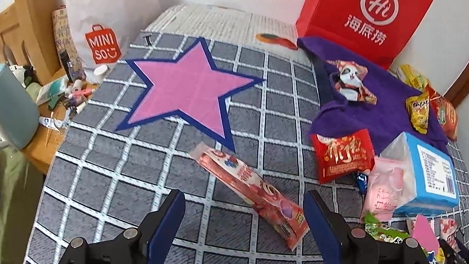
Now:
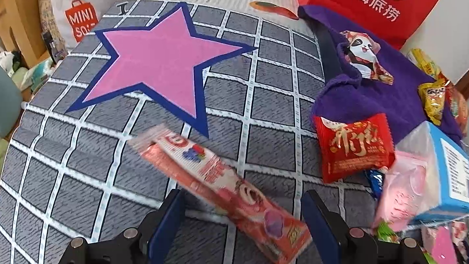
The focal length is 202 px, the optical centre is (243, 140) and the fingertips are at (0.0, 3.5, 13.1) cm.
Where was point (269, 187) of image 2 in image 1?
[281, 186]
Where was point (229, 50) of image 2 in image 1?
[244, 82]
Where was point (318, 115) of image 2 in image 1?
[314, 133]
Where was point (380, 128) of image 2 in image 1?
[363, 140]
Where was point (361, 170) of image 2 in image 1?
[348, 173]
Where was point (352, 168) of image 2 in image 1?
[341, 171]
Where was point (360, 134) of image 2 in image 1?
[347, 146]
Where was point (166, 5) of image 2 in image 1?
[187, 40]
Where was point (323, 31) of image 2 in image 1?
[319, 61]
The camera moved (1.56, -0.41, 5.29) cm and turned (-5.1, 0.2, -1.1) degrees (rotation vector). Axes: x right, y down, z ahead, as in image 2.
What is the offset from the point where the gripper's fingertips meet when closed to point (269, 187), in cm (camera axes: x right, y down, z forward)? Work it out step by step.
In image 1: (281, 186)
Lens distortion: small
Corrected for the turn = (281, 186) rotated by (5.1, -0.2, 1.1) degrees = (279, 168)
Disparity in y = 168 - 187 = -19 px
Pixels from centre = 168 - 140 = 28 px
Depth = (focal length * move down - pixels from centre * move ahead) / disparity = (202 * (-0.41) - 28 * 5.29) / (-19) = (-82.82 - 148.12) / (-19) = -230.94 / (-19) = 12.2 cm
Right of the camera = (x - centre x) * depth / focal length = (269 - 243) * 12.2 / 202 = 1.6 cm
Down from the camera = (y - centre y) * depth / focal length = (187 - 140) * 12.2 / 202 = 2.8 cm
Offset = (right, down, depth) - fingertips = (1.6, 2.8, 12.2) - (0.0, 3.5, 13.1) = (1.6, -0.7, -0.9) cm
Between the fingers? yes
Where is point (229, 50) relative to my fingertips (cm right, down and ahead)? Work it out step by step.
In image 1: (244, 82)
Lens distortion: small
Corrected for the turn = (244, 82) rotated by (5.1, -0.2, 1.1) degrees = (245, 62)
Disparity in x = 245 - 229 = 16 px
Pixels from centre = 245 - 243 = 2 px
Depth = (focal length * move right - pixels from centre * move ahead) / disparity = (202 * 1.56 - 2 * 5.29) / 16 = (315.12 - 10.58) / 16 = 304.54 / 16 = 19.0 cm
Right of the camera: about -1.4 cm
Down from the camera: about -9.1 cm
Offset = (right, down, depth) - fingertips = (-1.4, -9.1, 19.0) - (0.0, 3.5, 13.1) = (-1.4, -12.6, 5.9) cm
Between the fingers? no
